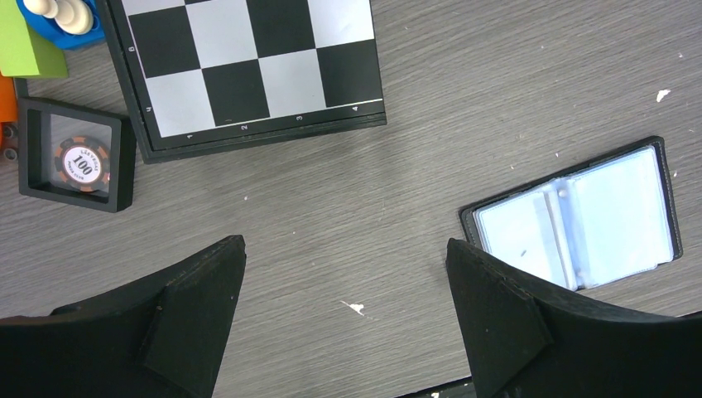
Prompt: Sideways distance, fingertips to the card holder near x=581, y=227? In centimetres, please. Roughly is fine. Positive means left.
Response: -18

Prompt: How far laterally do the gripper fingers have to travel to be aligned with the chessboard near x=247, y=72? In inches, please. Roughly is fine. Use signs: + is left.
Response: 2

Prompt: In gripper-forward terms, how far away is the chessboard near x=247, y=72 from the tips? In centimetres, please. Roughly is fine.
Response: 12

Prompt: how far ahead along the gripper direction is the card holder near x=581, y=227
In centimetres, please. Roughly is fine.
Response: 8

